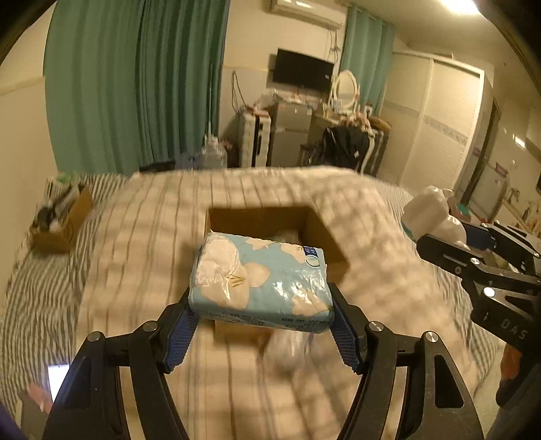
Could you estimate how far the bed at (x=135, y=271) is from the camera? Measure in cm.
about 31 centimetres
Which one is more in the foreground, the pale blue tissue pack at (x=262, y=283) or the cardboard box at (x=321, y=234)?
the pale blue tissue pack
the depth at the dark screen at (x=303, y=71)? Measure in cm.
about 183 centimetres
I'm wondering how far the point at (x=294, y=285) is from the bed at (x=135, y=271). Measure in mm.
about 321 millimetres
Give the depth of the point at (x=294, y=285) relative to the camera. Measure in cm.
about 10 centimetres
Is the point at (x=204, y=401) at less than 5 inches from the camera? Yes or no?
no
